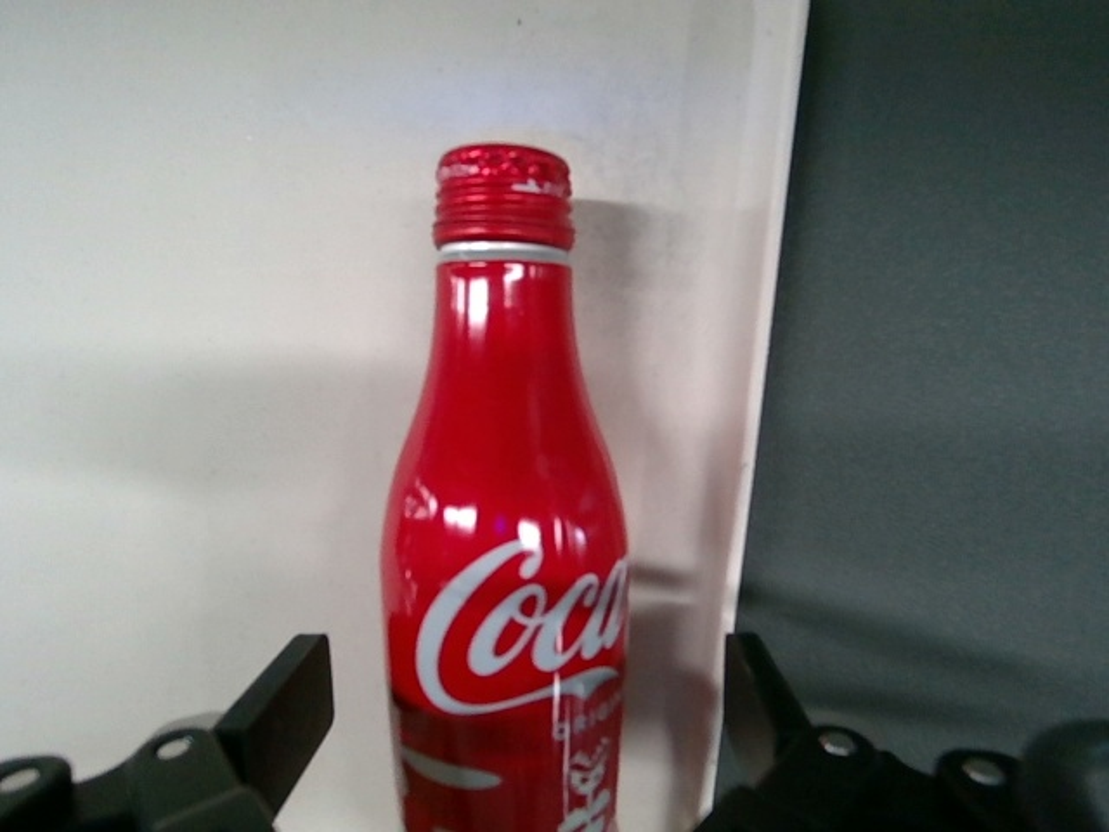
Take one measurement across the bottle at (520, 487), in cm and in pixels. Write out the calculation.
Physical size ≈ 4.3 cm
Opposite edges: (392, 487), (616, 487)
Size in the image = 616 - 392 = 224 px
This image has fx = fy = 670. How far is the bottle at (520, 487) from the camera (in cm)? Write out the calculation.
Depth = focal length × physical size / size in the image = 670 × 4.3 / 224 = 12.9 cm
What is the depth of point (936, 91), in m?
0.150
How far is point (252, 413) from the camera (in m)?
0.179
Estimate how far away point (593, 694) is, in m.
0.129
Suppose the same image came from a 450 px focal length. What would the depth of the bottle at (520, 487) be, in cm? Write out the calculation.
Depth = focal length × physical size / size in the image = 450 × 4.3 / 224 = 8.6 cm
